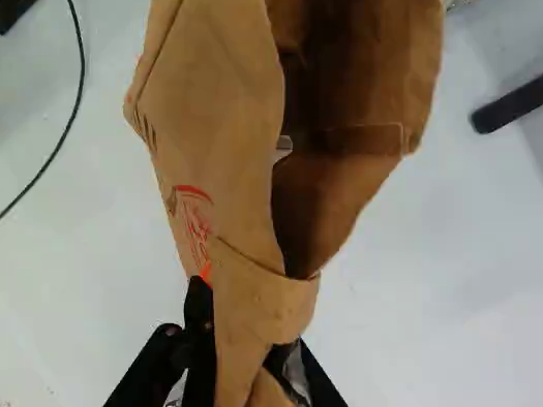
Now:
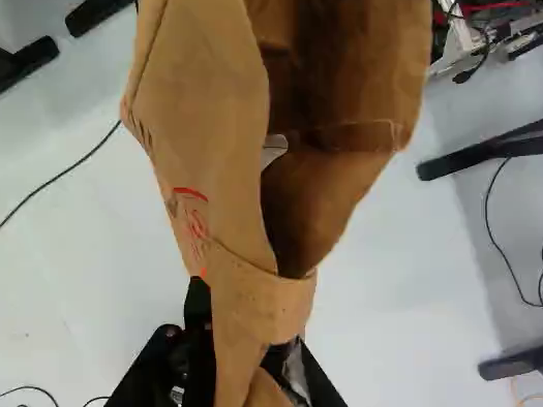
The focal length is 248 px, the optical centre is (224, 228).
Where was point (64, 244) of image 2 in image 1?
[30, 290]
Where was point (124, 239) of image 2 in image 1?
[101, 273]
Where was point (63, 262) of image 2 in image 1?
[33, 313]
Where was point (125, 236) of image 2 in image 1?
[101, 269]
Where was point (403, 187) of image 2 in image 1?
[455, 144]
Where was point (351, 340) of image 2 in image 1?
[414, 361]
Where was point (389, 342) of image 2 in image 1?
[465, 356]
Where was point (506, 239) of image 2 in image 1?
out of view
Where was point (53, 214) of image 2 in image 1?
[11, 256]
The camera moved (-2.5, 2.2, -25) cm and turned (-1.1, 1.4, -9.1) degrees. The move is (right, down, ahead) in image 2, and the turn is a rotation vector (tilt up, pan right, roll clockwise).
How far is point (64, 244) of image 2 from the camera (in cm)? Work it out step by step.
Same point in image 1: (30, 290)
Lens distortion: small
With the camera's turn undone = (30, 290) rotated by (1.1, -1.4, 9.1) degrees = (14, 254)
Shift in x = 14 − 64 = -50 px
Pixels from centre = 14 − 224 = -210 px
Depth = (focal length × move right − pixels from centre × move ahead) ÷ shift = (248 × (-2.5) − (-210) × (-25)) ÷ (-50) = (-620 − 5250) ÷ (-50) = -5870 ÷ (-50) = 117.4 cm
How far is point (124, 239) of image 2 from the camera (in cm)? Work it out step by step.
Same point in image 1: (101, 273)
Lens distortion: small
With the camera's turn undone = (101, 273) rotated by (1.1, -1.4, 9.1) degrees = (88, 248)
Shift in x = 88 − 124 = -36 px
Pixels from centre = 88 − 224 = -136 px
Depth = (focal length × move right − pixels from centre × move ahead) ÷ shift = (248 × (-2.5) − (-136) × (-25)) ÷ (-36) = (-620 − 3400) ÷ (-36) = -4020 ÷ (-36) = 111.7 cm
